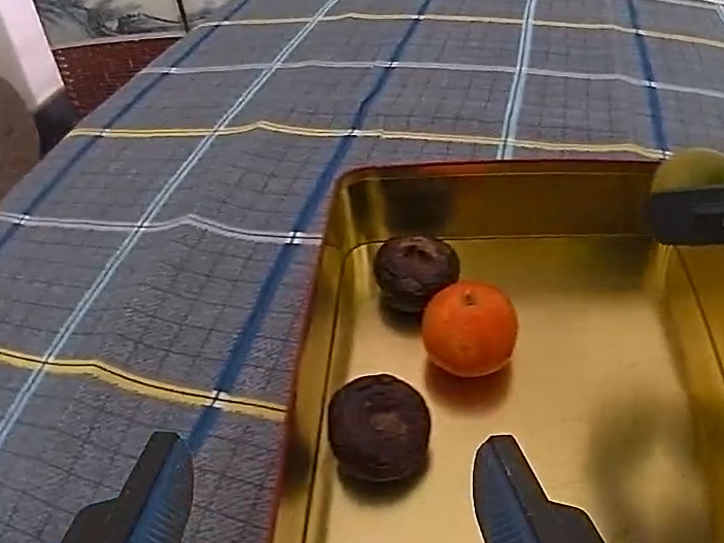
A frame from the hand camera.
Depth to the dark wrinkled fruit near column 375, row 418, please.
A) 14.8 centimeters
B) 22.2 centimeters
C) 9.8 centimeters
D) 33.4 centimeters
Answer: B) 22.2 centimeters
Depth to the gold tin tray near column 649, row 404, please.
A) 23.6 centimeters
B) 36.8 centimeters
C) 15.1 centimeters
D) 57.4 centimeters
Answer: A) 23.6 centimeters
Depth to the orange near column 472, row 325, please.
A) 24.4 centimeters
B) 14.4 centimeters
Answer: A) 24.4 centimeters
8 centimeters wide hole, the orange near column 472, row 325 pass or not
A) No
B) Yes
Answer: B) Yes
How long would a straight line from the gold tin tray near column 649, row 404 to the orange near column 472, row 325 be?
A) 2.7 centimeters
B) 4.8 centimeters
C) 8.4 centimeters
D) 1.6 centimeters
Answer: C) 8.4 centimeters
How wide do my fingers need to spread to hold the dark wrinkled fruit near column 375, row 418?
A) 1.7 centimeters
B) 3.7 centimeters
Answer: B) 3.7 centimeters
